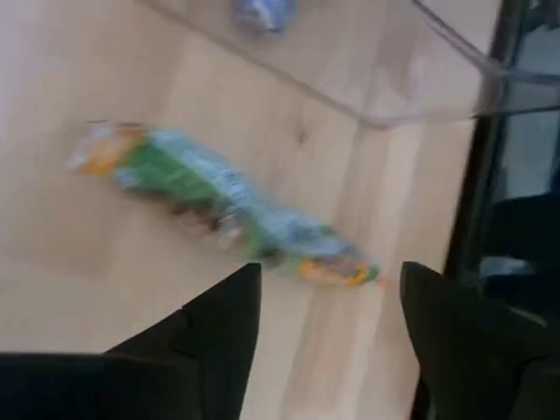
What's the distance from my viewpoint to point (399, 322) in inches? Round it. Format: JSON -> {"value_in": 9}
is point (385, 63) further away than 5 in from cam
Format: JSON -> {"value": true}
Tell me which of point (0, 224) and point (509, 258) is more distant from the lens. Format: JSON -> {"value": "point (509, 258)"}
distance from point (215, 293) to point (509, 258) in inches? Round it. Format: JSON -> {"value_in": 10}
From where the camera sits, does point (412, 398) lie nearer than point (61, 62)? Format: JSON -> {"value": false}
